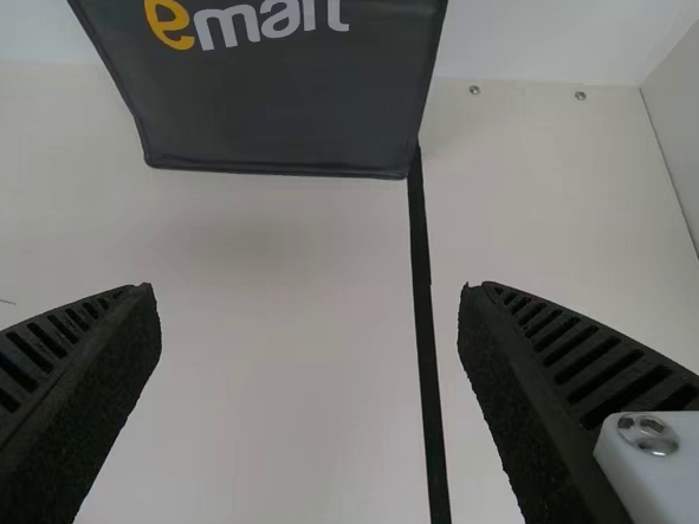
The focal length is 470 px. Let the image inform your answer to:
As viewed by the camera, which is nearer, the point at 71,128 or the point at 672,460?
the point at 672,460

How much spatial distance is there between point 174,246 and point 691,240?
0.566 metres

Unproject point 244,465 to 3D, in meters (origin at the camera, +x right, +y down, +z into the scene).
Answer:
(-0.089, 0.172, 0.388)

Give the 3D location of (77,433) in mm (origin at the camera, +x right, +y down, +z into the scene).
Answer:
(-65, 41, 109)

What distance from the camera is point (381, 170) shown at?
1.693 feet

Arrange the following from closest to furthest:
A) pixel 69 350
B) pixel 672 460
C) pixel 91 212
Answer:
pixel 672 460 < pixel 69 350 < pixel 91 212

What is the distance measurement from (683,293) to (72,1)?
62.6cm

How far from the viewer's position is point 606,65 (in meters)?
0.594

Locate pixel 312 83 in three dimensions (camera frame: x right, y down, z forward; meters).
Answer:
(-0.032, -0.158, 0.410)

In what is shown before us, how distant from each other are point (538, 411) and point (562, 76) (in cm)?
61.8

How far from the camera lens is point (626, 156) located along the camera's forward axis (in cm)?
57.1

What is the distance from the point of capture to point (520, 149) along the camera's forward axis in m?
0.561

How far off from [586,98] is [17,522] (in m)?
0.693

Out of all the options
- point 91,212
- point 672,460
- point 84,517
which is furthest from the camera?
point 91,212

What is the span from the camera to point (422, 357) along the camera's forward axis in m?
0.441

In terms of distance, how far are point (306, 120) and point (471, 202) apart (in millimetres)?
204

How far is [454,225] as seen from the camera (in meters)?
0.507

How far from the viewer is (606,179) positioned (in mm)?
552

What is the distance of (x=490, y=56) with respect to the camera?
0.577m

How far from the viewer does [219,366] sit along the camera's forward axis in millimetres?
421

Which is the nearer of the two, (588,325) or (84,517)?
(588,325)

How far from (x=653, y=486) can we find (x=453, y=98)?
0.574 m
